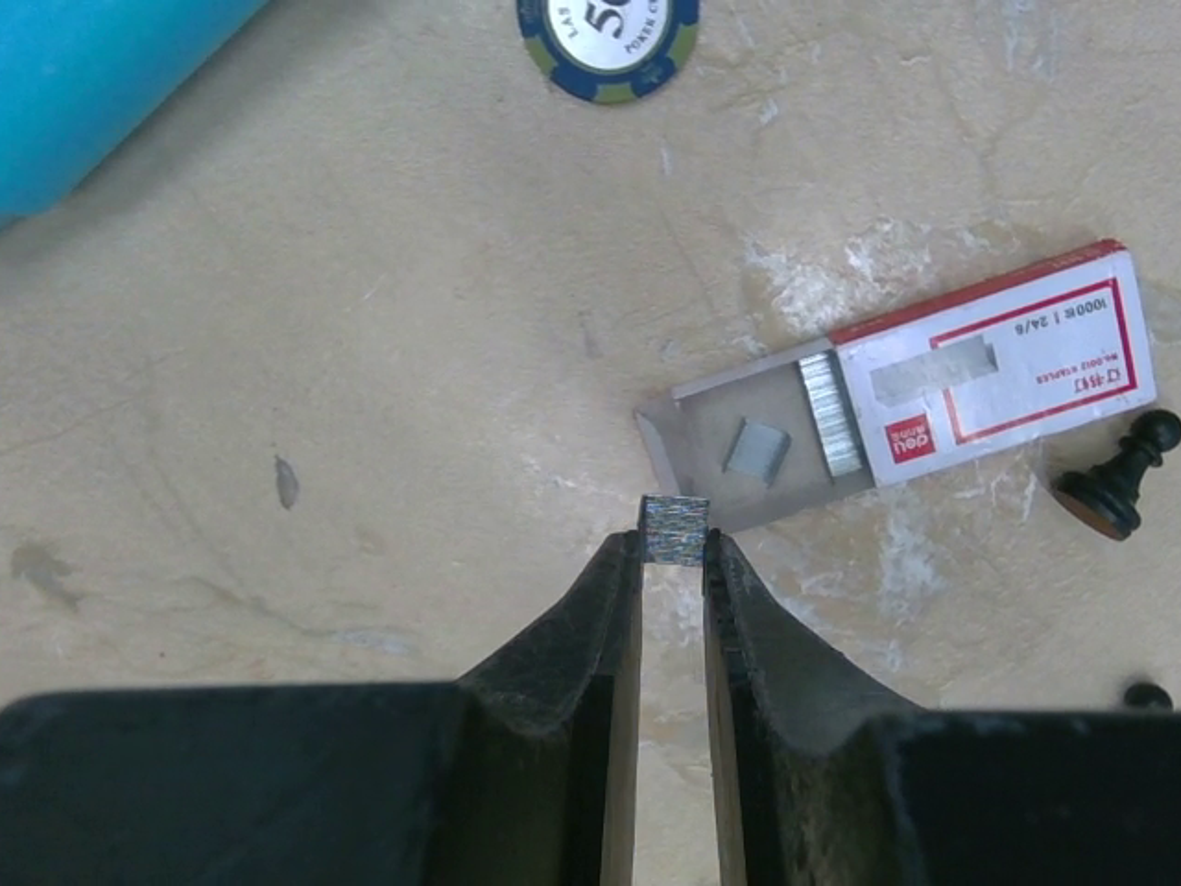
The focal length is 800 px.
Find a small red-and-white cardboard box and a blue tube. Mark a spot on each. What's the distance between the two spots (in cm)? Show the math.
Small red-and-white cardboard box: pixel (1010, 359), depth: about 18.2 cm
Blue tube: pixel (32, 82), depth: about 15.5 cm
Gap across the image: about 20.9 cm
Depth gap = 18.2 - 15.5 = 2.7 cm
Straight-line distance = sqrt(gap across the image^2 + depth gap^2) = sqrt(20.9^2 + 2.7^2) = 21.1 cm
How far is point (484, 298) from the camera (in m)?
0.196
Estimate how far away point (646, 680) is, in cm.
22.8
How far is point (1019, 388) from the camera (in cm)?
18.4
